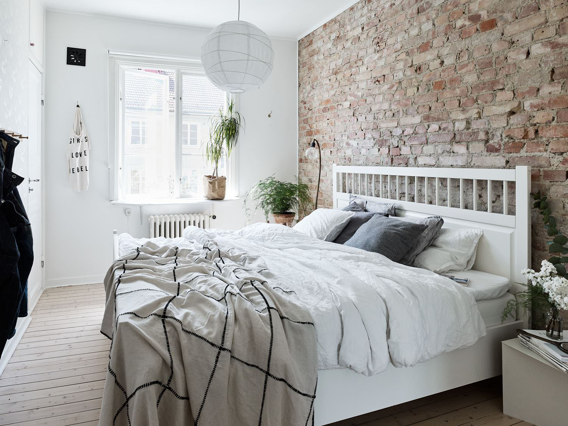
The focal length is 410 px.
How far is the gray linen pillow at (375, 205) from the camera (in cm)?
343.8
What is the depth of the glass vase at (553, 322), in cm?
195.2
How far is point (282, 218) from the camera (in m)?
4.574
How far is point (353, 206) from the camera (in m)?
3.594
